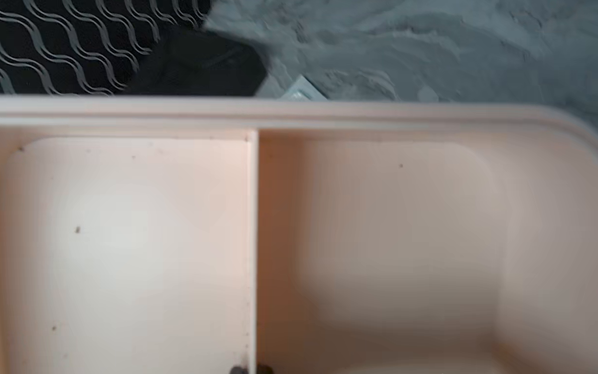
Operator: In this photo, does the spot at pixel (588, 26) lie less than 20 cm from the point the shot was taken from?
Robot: No.
